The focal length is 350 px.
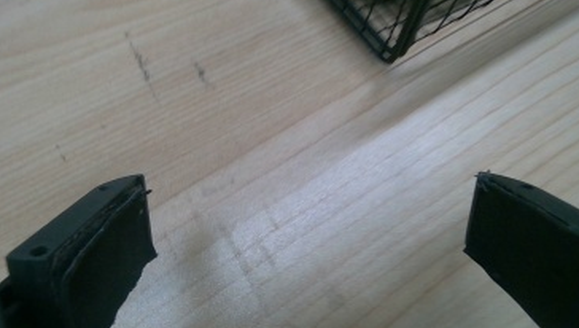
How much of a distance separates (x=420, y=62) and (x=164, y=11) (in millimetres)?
117

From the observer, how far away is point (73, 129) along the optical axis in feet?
0.448

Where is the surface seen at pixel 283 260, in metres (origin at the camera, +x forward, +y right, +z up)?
(0.118, -0.002, -0.033)

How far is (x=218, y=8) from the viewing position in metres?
0.159

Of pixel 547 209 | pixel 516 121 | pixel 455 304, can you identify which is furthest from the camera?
pixel 516 121

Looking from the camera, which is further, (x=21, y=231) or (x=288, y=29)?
(x=288, y=29)

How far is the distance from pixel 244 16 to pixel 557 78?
5.22 inches

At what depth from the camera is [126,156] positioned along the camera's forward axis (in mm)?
132

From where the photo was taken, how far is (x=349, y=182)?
12.8cm

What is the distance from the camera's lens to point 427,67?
14.6 centimetres

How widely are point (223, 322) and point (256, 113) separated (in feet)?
0.254

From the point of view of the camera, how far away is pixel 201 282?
4.54 inches

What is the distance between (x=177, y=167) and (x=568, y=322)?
118 mm

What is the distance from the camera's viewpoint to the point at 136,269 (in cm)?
7.9

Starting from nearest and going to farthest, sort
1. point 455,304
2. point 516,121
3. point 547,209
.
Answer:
point 547,209 → point 455,304 → point 516,121

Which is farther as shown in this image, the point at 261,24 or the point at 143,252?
the point at 261,24

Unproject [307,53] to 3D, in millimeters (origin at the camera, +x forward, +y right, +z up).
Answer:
(149, 8, 47)

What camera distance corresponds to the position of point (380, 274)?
0.381 ft

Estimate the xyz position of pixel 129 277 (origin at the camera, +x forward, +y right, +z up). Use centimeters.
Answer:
(7.7, -3.7, -2.6)

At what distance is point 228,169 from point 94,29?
96 mm

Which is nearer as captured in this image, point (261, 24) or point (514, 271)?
point (514, 271)

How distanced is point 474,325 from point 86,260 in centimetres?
11.2

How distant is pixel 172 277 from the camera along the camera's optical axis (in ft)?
0.380
